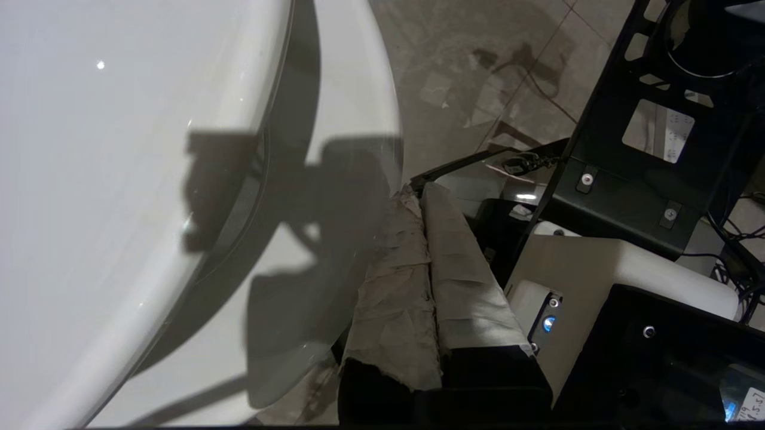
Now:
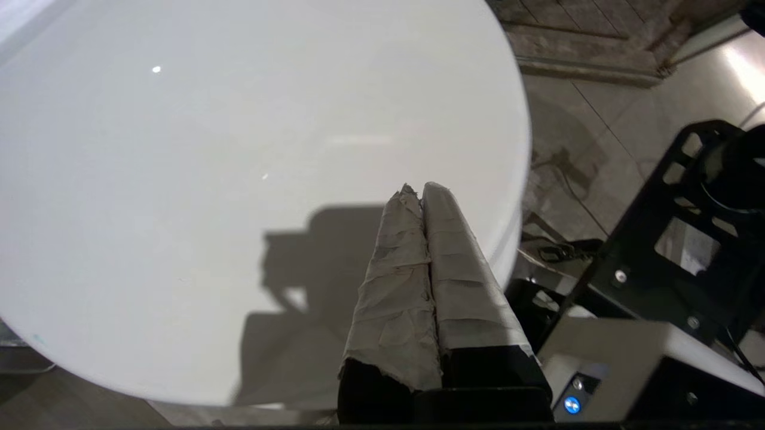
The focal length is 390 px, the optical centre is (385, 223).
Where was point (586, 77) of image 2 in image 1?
out of view
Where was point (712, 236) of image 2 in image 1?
[684, 112]
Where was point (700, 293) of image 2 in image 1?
[675, 180]
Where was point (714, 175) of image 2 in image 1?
[681, 39]
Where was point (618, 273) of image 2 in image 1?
[584, 176]
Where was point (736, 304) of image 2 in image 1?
[715, 184]
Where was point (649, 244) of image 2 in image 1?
[616, 136]
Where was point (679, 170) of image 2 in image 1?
[643, 41]
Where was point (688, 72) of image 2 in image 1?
out of view
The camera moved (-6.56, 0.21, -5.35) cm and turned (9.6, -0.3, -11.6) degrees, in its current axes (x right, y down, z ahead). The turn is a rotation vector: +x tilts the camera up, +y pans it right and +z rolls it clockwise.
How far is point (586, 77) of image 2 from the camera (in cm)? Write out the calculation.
Match in image 1: out of view, so can't triangulate
Depth: about 93.1 cm
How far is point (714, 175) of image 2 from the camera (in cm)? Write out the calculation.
Match in image 1: (681, 39)
Lens distortion: small
Without the rotation = (681, 39) rotated by (-9.6, 0.3, 11.6) degrees = (693, 172)
Shift in x = 693 - 714 = -21 px
Pixels from centre = 693 - 385 = 308 px
Depth = (focal length * move right - pixels from centre * move ahead) / shift = (390 * (-6.56) - 308 * (-5.35)) / (-21) = (-2558.4 - (-1647.8)) / (-21) = -910.6 / (-21) = 43.4 cm
